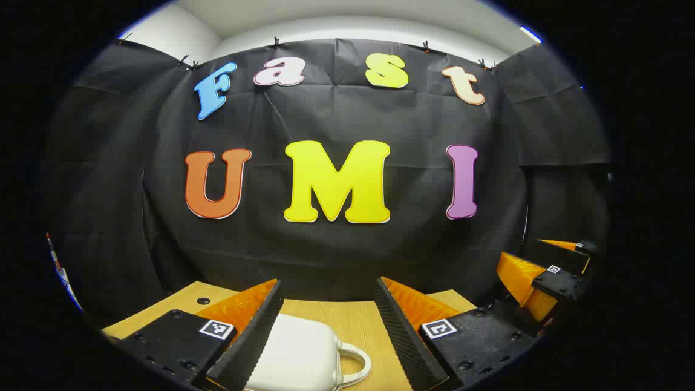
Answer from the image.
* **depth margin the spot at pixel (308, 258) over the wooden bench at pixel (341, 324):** 12.4cm
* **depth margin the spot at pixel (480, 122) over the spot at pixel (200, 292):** 16.6cm
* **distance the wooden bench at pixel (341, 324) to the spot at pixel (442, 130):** 77.8cm
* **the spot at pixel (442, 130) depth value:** 60.0cm
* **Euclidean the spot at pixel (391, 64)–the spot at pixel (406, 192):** 63.0cm
